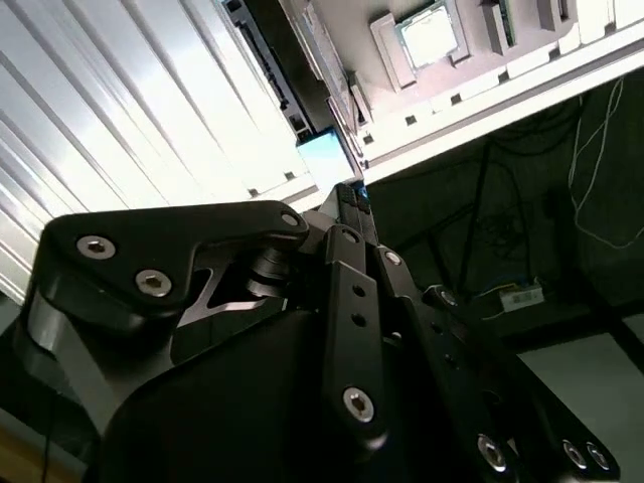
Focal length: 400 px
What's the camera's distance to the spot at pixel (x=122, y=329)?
6.8 centimeters.

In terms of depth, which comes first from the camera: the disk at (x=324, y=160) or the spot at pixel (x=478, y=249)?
The disk at (x=324, y=160).

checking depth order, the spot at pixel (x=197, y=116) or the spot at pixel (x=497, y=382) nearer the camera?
The spot at pixel (x=497, y=382).

